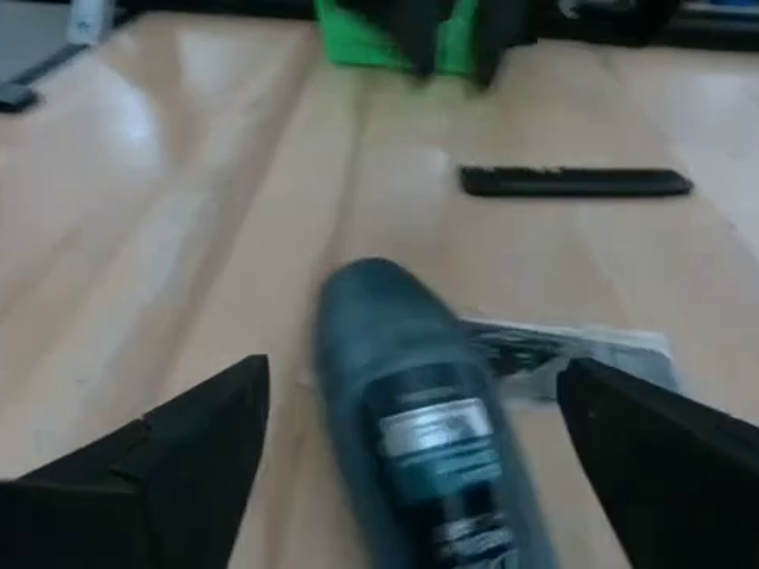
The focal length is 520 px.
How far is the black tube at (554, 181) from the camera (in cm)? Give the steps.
Physical size ≈ 12.8 cm
Endpoints: (459, 181), (690, 181)
Size in pixels = 690 - 459 = 231 px
Depth = focal length * physical size / size in pixels = 520 * 12.8 / 231 = 28.8 cm
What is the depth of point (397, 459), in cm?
10.6
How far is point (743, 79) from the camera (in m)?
0.417
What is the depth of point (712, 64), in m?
0.445
